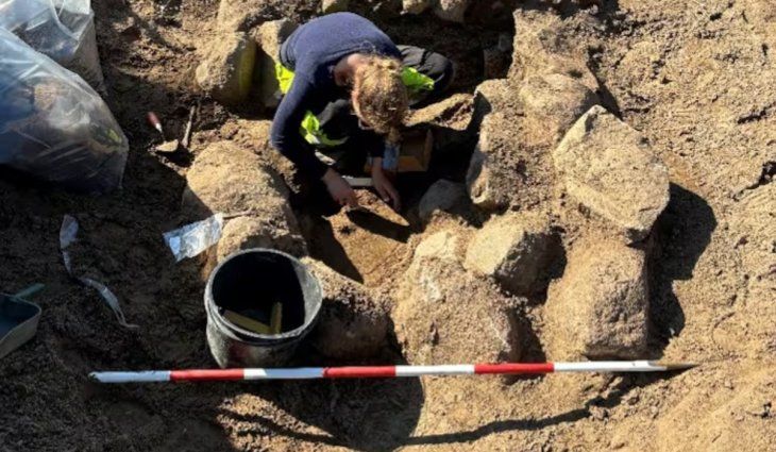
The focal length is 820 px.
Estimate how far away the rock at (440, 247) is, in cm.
339.5
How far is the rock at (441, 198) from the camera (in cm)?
365.6
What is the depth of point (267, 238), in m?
3.219
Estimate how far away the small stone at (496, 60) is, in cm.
421.1
